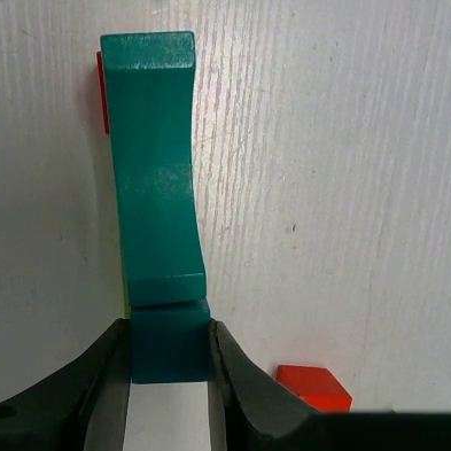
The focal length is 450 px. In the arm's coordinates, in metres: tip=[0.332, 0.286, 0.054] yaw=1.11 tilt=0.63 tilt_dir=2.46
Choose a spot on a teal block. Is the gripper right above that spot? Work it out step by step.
Teal block: pixel (147, 68)
Where the gripper would land: (170, 332)
Offset right in the image ≈ -0.008 m
Offset up in the image ≈ 0.079 m
Image right, in the arm's axes = (cos(yaw), sin(yaw)) = (cos(1.11), sin(1.11)) = (0.445, 0.896)
Image up, in the arm's axes = (-sin(yaw), cos(yaw)) = (-0.896, 0.445)
Move = offset right × image right + offset up × image up = -0.008 × (0.445, 0.896) + 0.079 × (-0.896, 0.445) = (-0.074, 0.028) m
Goal = tip + move = (0.332, 0.286) + (-0.074, 0.028) = (0.258, 0.314) m
Length of the move = √((-0.074)² + 0.028²) = 0.079 m
Lined up (within 0.02 m)? 0.079 ≥ 0.02, so no
